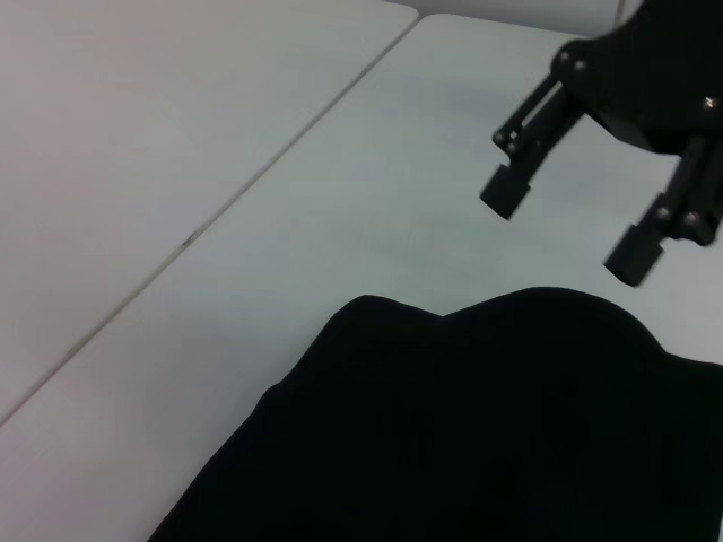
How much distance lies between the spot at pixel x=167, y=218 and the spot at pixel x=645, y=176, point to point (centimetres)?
Roughly 35.6 cm.
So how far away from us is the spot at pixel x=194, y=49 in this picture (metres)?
Roughly 0.687 m.
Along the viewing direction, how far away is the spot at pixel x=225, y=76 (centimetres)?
Roughly 64.4 cm.
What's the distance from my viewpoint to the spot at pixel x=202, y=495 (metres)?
Roughly 0.300 m.
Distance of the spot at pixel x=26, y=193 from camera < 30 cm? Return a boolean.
False
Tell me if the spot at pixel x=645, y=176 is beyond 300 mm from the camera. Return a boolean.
True
